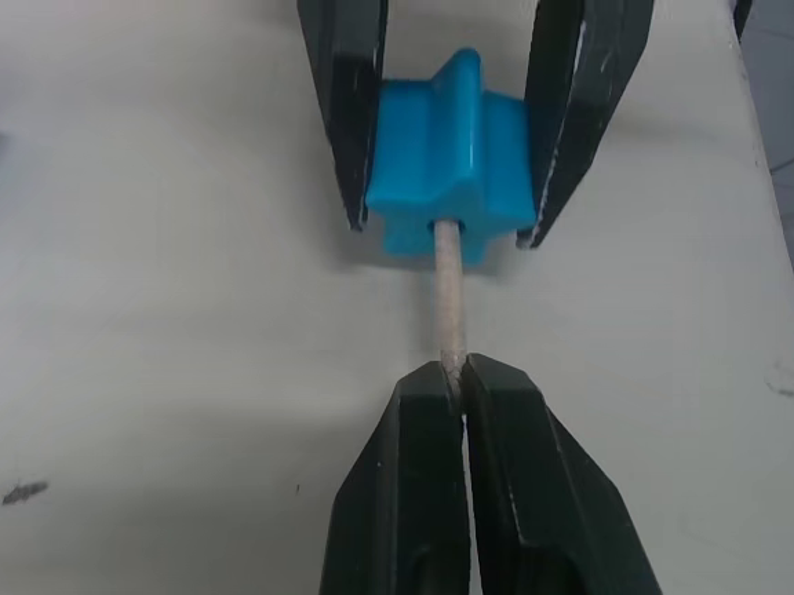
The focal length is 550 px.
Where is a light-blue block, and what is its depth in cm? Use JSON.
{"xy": [452, 159], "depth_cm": 9.8}
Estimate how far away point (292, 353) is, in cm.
11.6
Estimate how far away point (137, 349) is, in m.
0.11
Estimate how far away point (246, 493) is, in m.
0.10
